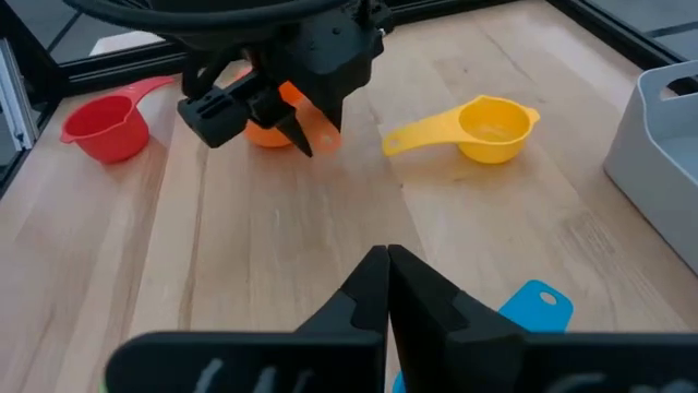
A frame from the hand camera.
Passing an item from the spot of the red cup at x=117, y=137 to the spot of the yellow cup at x=491, y=123, which image direction does it move: right or left?
=> Right.
Which side of centre would the red cup at x=117, y=137 appear on in a copy of this photo wrongly mirrored left-to-right once, right or left?
=> Right.
